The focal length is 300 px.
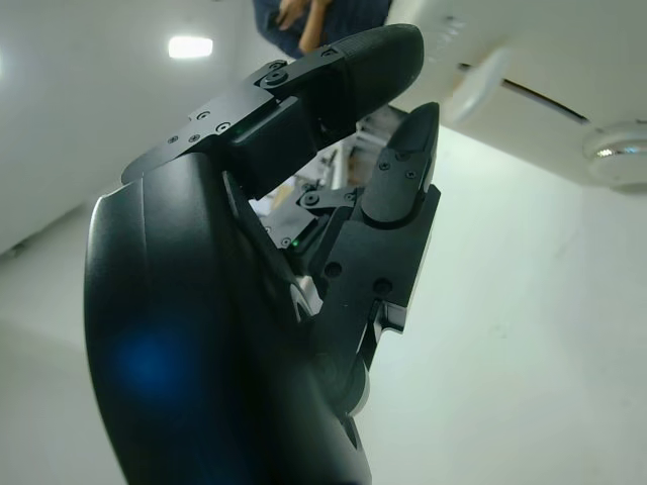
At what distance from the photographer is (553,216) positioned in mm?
215

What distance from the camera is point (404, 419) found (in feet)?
1.05

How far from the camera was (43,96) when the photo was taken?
2015 mm

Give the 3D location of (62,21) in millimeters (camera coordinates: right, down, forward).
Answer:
(-1675, -1405, 1917)

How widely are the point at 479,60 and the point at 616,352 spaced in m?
0.16

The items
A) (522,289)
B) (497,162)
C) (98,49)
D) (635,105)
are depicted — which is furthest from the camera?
(98,49)

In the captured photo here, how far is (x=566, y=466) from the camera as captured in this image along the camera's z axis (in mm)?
158

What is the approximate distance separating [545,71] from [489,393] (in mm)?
217

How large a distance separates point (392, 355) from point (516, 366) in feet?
0.63

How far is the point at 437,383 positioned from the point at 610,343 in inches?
6.29

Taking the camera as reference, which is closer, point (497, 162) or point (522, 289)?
point (522, 289)

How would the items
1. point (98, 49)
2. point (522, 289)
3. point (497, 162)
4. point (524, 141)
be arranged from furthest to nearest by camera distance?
point (98, 49) → point (497, 162) → point (522, 289) → point (524, 141)

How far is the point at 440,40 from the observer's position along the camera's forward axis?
0.12m

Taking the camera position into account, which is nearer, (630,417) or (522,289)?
(630,417)

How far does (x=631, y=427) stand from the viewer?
0.443 ft

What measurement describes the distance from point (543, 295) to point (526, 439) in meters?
0.09

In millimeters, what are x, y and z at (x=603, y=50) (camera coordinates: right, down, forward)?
(101, -65, 101)

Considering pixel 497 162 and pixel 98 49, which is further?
pixel 98 49

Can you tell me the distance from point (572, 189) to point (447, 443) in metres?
0.22

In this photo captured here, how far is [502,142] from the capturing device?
16.5cm

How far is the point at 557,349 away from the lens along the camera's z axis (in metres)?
0.18

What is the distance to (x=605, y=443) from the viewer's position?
0.473ft

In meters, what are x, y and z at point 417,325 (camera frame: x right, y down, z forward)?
(0.118, 0.107, 0.350)
